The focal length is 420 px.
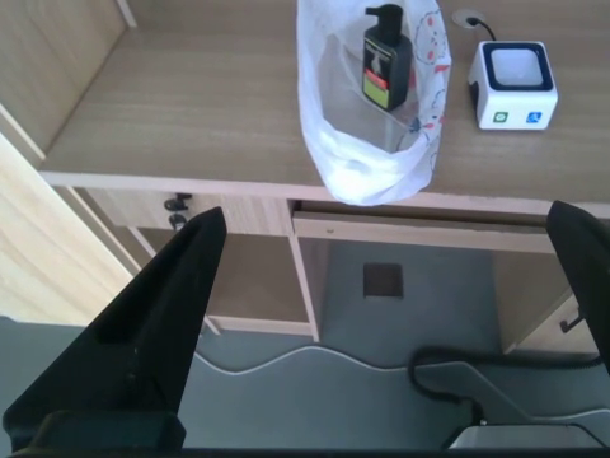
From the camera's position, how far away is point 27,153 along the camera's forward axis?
22.08 inches

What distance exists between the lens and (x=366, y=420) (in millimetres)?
995

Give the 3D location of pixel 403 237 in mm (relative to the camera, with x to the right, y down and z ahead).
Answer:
(148, 13, 618)

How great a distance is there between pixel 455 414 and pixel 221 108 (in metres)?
0.873

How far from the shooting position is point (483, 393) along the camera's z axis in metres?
1.007

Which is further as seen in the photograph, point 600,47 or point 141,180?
point 600,47

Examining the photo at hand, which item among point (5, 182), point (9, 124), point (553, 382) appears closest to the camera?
point (9, 124)

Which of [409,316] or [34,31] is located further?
[409,316]

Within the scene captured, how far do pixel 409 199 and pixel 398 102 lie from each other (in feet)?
0.492

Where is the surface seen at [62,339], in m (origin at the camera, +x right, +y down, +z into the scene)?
(-0.653, 0.299, 1.191)

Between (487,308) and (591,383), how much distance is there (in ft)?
1.016

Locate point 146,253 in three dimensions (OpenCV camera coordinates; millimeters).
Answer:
(-297, 48, 820)

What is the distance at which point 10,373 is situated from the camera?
1.141 metres

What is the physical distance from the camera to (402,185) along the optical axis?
465 mm

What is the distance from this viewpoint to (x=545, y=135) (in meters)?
0.538

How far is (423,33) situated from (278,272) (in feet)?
2.365

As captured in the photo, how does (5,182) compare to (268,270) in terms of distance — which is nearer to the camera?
(5,182)

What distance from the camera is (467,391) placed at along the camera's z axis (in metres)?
1.013

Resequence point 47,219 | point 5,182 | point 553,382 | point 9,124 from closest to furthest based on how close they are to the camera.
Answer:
point 9,124
point 5,182
point 47,219
point 553,382

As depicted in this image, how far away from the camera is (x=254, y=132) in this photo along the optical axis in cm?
57.3

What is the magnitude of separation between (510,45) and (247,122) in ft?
1.219

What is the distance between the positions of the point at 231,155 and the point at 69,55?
11.05 inches

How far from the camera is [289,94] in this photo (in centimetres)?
61.4
